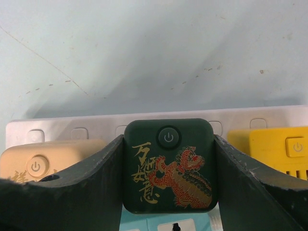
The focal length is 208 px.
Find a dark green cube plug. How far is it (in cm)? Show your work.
Position in the image: (169, 166)
Endpoints: (168, 119), (170, 213)
Apparent size = √((170 − 168)² + (213 − 119)²) = 94 px
Physical size ≈ 5.4 cm
Distance = focal length × physical size / apparent size = 208 × 5.4 / 94 = 11.9 cm
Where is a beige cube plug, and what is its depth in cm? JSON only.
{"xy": [47, 161], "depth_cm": 13.2}
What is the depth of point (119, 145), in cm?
12.0
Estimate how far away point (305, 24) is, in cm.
22.8
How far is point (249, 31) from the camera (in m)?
0.228
